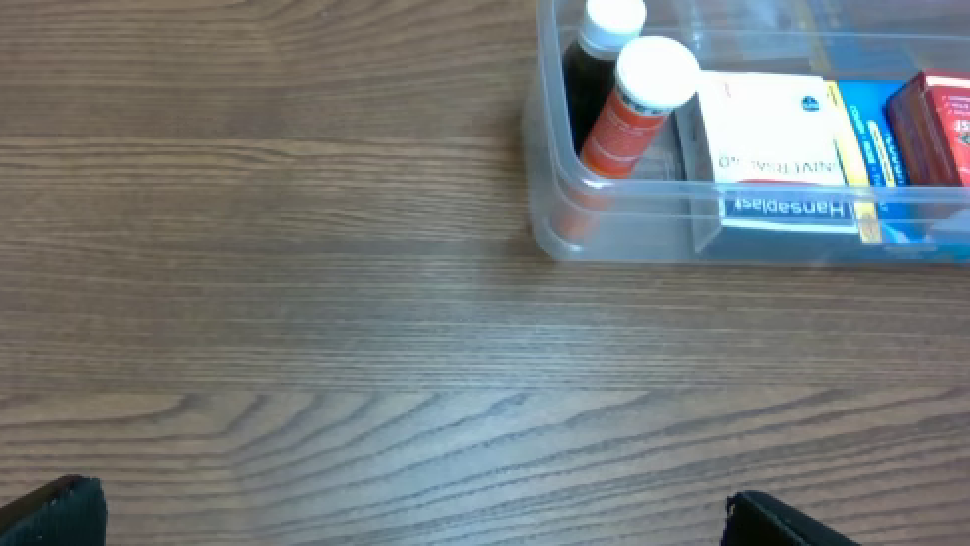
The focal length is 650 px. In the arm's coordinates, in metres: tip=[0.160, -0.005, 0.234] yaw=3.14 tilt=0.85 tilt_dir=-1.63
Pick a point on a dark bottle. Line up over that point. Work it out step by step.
Dark bottle: at (614, 16)
Spot straight below the gripper: (374, 540)
Offset right in the picture ≈ 0.105 m
Offset up in the picture ≈ 0.229 m
Picture right, in the arm's axes = (cos(yaw), sin(yaw)) = (cos(3.14), sin(3.14)) = (-1.000, 0.002)
Picture up, in the arm's axes = (-sin(yaw), cos(yaw)) = (-0.002, -1.000)
Move = offset right * picture right + offset up * picture up = 0.105 * (-1.000, 0.002) + 0.229 * (-0.002, -1.000) = (-0.105, -0.229) m
Target = tip + move = (0.160, -0.005) + (-0.105, -0.229) = (0.055, -0.234) m
Distance to move = sqrt((-0.105)^2 + (-0.229)^2) = 0.252 m
Already lined up (within 0.02 m)? 0.252 >= 0.02, so no
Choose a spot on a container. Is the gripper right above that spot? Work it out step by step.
Container: at (839, 30)
Spot straight below the gripper: (374, 540)
Offset right in the picture ≈ 0.258 m
Offset up in the picture ≈ 0.272 m
Picture right, in the arm's axes = (cos(yaw), sin(yaw)) = (cos(3.14), sin(3.14)) = (-1.000, 0.002)
Picture up, in the arm's axes = (-sin(yaw), cos(yaw)) = (-0.002, -1.000)
Move = offset right * picture right + offset up * picture up = 0.258 * (-1.000, 0.002) + 0.272 * (-0.002, -1.000) = (-0.259, -0.271) m
Target = tip + move = (0.160, -0.005) + (-0.259, -0.271) = (-0.099, -0.276) m
Distance to move = sqrt((-0.259)^2 + (-0.271)^2) = 0.375 m
Lined up (within 0.02 m)? 0.375 >= 0.02, so no
